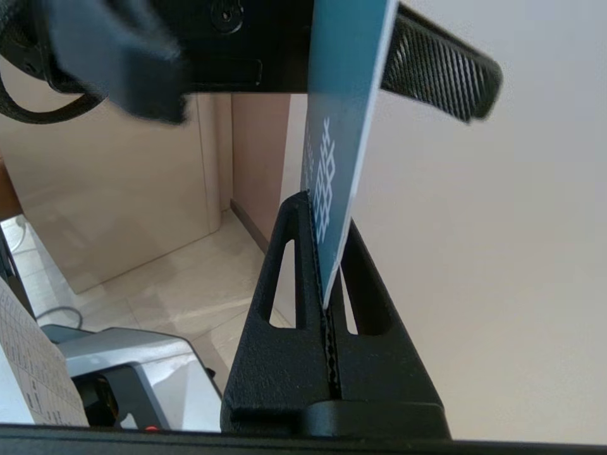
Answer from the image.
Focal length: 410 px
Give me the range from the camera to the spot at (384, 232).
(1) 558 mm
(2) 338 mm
(1)
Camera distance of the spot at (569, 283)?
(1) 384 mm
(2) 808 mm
(1)
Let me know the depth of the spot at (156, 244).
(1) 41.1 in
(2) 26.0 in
(1)
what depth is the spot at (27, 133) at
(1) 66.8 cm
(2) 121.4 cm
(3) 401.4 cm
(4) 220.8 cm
(1)
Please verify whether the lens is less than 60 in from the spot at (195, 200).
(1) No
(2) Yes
(2)
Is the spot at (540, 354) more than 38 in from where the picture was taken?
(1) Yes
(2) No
(2)
